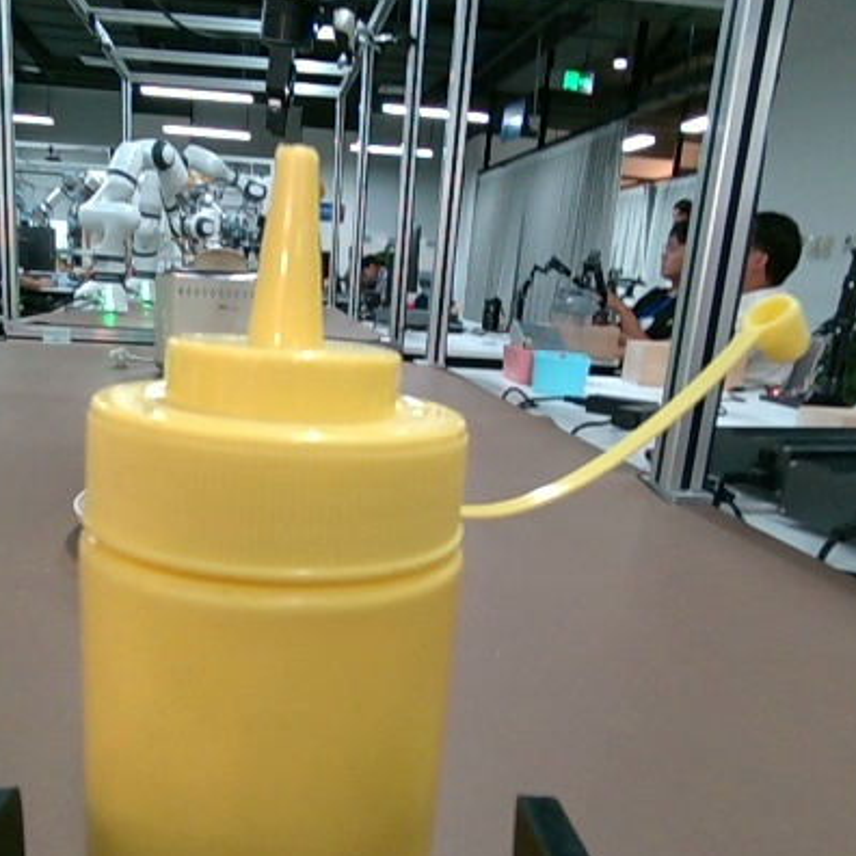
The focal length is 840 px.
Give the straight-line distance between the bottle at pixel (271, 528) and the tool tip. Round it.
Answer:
I'd put it at 7 centimetres.
